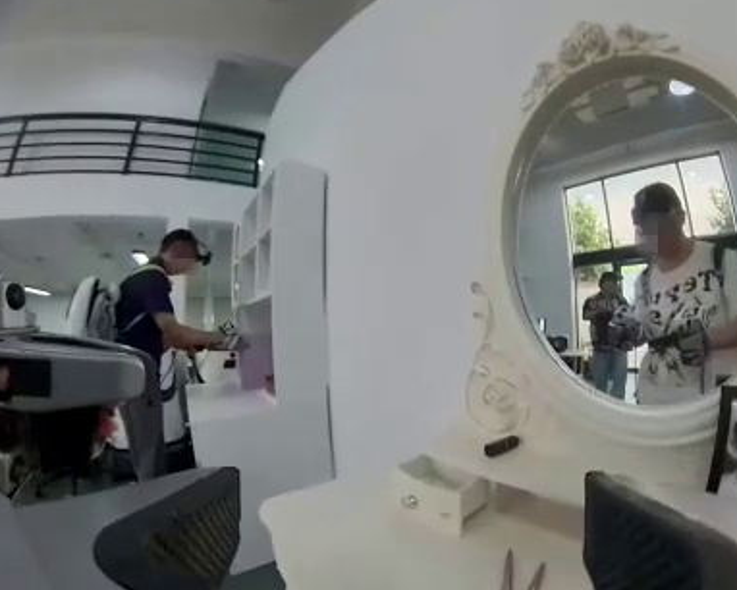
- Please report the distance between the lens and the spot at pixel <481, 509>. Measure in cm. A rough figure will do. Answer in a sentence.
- The spot at pixel <481, 509> appears at a camera distance of 39 centimetres.
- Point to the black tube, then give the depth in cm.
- <500, 444>, 45 centimetres
